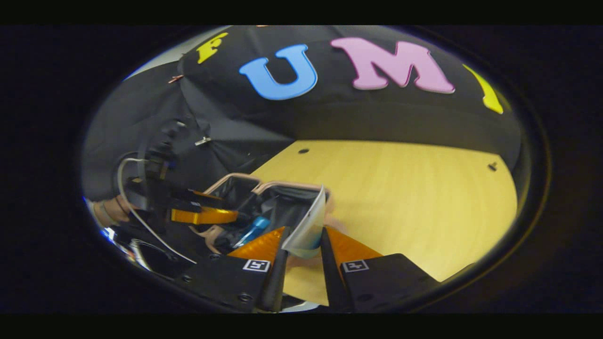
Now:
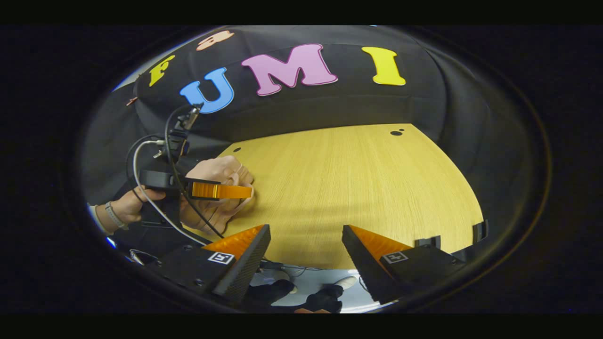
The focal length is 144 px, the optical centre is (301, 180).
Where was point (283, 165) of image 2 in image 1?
[380, 196]
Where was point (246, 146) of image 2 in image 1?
[317, 148]
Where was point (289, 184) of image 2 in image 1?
[391, 229]
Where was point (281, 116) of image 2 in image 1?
[372, 121]
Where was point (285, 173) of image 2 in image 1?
[384, 210]
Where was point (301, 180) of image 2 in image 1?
[405, 226]
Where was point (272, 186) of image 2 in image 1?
[366, 228]
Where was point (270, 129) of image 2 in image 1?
[351, 134]
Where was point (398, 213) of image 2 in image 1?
out of view
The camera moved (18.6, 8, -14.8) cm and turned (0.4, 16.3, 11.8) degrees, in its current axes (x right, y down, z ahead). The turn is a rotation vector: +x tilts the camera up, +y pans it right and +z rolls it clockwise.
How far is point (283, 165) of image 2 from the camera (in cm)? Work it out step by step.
Same point in image 1: (380, 196)
Lens distortion: too large to triangulate
Depth ≈ 54.2 cm
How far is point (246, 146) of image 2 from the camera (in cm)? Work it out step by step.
Same point in image 1: (317, 148)
Lens distortion: too large to triangulate
Depth ≈ 80.9 cm
